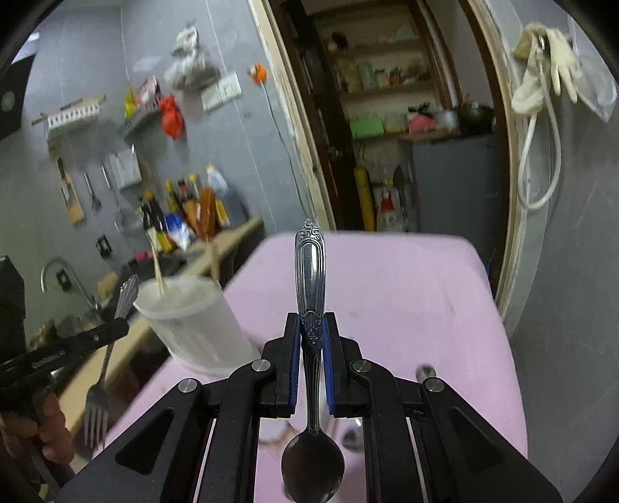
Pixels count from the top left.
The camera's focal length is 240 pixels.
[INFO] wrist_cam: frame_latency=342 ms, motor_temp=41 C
1. Which is farther away in this picture, the ornate spoon at 310,279 or the spot at pixel 373,170?
Probably the spot at pixel 373,170.
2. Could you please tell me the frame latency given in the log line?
The frame latency is 342 ms.
3. Range to the spot at pixel 472,168?
Somewhere near 82.7 centimetres.
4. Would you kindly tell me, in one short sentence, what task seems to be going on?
Cutlery seems to be being picked up or moved.
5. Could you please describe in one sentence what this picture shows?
The picture shows a kitchen with grey walls and a pink tabletop, where black grippers are holding a metal spoon in the middle and a fork on the left.
6. What's the z-distance of the spot at pixel 453,345 from the camera?
The spot at pixel 453,345 sits about 22.6 centimetres away.
7. Of the two, the spot at pixel 392,358 and the spot at pixel 354,242, which is closest to the camera?
It looks like the spot at pixel 392,358 is nearer.
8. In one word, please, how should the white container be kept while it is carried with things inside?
Upright
